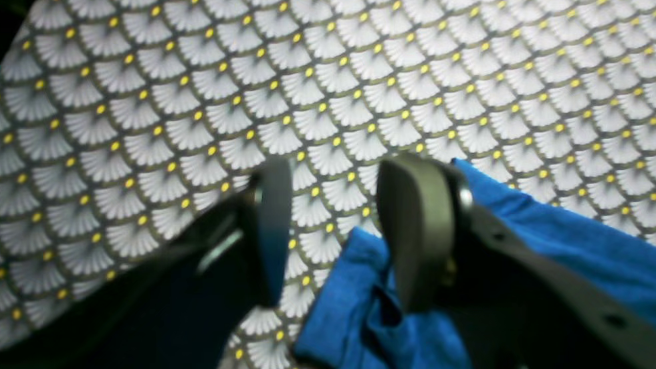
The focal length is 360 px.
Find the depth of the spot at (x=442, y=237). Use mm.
Roughly 82 millimeters from the viewpoint.
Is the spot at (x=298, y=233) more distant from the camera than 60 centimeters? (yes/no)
no
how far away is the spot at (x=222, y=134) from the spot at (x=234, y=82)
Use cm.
approx 3.9 centimeters
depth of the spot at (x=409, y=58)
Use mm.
Maybe 281 millimeters.
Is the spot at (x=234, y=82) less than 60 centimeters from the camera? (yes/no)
yes
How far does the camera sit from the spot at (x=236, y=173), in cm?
Maybe 25.5 centimeters.
